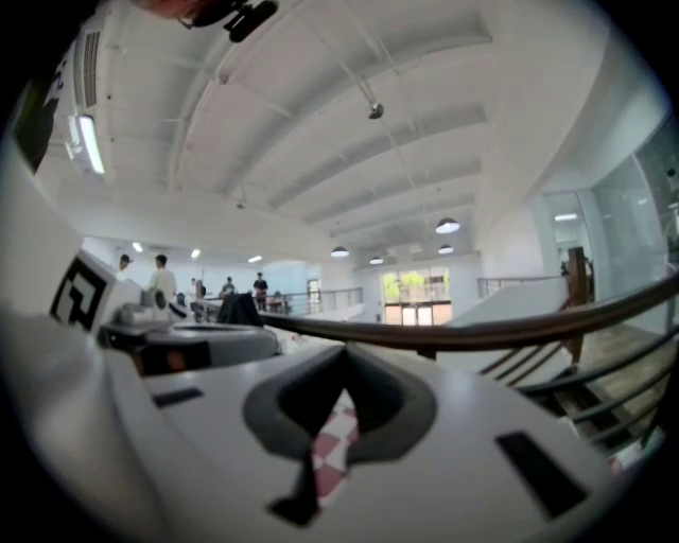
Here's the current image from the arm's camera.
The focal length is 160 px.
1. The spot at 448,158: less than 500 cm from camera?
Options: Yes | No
Yes
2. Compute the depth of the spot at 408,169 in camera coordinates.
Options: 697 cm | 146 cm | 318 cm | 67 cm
318 cm
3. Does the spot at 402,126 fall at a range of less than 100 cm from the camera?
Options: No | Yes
No
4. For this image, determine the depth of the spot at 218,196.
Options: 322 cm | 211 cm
322 cm
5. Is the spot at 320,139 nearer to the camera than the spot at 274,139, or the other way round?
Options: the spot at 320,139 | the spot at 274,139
the spot at 274,139
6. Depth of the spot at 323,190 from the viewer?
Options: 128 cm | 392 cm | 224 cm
392 cm
